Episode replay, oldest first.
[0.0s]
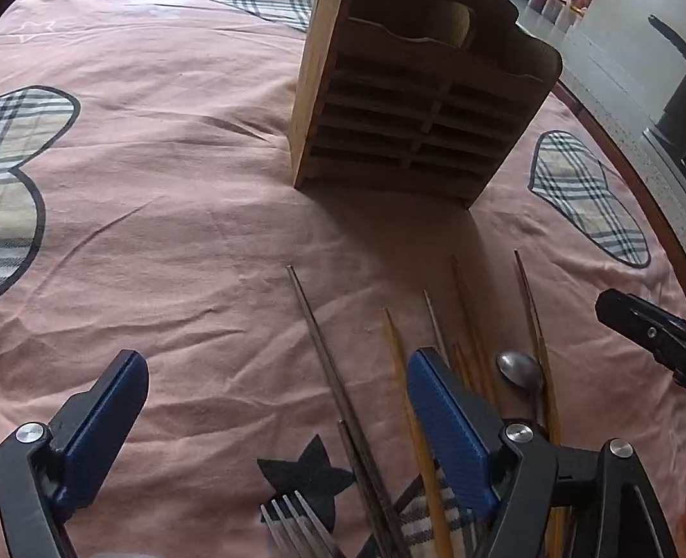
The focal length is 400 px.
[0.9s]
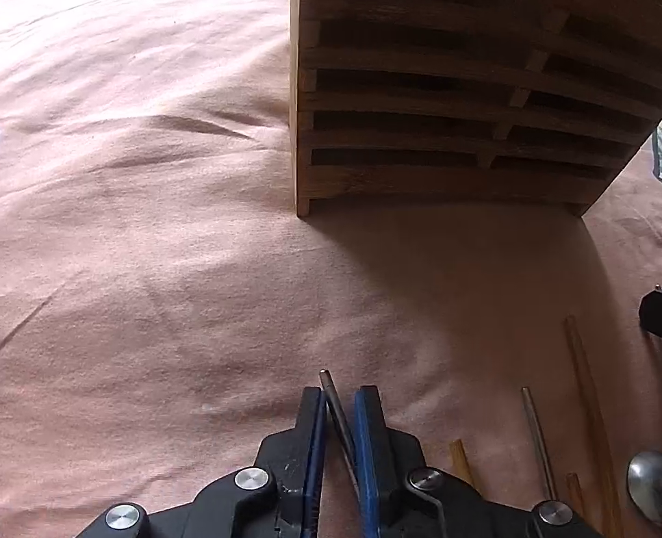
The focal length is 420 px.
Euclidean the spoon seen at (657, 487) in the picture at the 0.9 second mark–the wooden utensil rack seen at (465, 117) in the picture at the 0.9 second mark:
15.6 cm.
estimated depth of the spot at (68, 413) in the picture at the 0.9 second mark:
10.9 cm.
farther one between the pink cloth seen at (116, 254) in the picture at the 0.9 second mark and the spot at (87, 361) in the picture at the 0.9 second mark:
The pink cloth seen at (116, 254) in the picture at the 0.9 second mark.
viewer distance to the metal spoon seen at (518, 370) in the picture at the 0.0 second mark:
21.9 cm.
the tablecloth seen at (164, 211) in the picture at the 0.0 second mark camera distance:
20.0 cm.
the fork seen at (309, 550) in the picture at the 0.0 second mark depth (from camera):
13.9 cm.
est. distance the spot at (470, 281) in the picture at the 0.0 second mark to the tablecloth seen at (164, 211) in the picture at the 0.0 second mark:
19.1 cm.
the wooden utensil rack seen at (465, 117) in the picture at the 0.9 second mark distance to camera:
12.5 cm.
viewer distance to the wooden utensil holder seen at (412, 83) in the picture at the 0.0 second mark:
19.5 cm.
